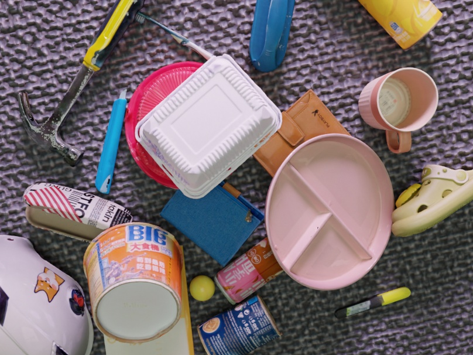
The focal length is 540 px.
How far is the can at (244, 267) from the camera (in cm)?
82.8
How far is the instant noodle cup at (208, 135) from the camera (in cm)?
71.2
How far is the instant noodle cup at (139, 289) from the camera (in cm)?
76.8
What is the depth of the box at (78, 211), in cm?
82.0
